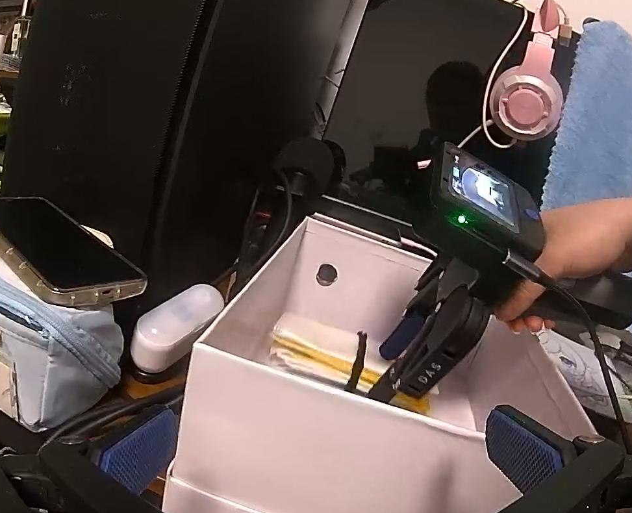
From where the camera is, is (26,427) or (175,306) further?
(175,306)

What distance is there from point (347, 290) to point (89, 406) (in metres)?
0.271

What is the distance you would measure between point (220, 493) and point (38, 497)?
15.3cm

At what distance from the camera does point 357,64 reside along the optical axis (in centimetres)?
60.2

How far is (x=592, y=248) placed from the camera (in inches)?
10.69

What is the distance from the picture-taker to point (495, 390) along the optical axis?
375 millimetres

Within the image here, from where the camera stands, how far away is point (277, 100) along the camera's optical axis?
486 mm

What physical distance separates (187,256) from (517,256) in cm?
27.7

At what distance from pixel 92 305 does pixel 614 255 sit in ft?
1.071

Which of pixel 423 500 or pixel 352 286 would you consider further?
pixel 352 286

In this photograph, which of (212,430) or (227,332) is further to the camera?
(227,332)

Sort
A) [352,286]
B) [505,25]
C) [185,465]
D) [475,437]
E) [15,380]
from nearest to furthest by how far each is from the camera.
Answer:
[475,437]
[185,465]
[15,380]
[352,286]
[505,25]

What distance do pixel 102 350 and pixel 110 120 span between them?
0.181m

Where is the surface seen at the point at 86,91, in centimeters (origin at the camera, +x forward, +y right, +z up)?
(34.0, -18.3, 13.5)

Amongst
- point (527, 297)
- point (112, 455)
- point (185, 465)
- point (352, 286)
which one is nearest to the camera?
point (112, 455)

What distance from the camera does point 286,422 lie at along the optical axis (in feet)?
0.647

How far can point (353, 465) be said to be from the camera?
0.200 metres

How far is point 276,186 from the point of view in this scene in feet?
1.661

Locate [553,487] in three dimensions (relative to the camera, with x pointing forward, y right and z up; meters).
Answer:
(0.071, 0.042, -0.040)

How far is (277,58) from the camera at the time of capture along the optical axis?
44.5cm

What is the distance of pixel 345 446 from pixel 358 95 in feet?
1.664

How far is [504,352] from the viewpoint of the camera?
0.388 metres

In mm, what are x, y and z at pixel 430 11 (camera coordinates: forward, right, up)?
(568, 146, 326)
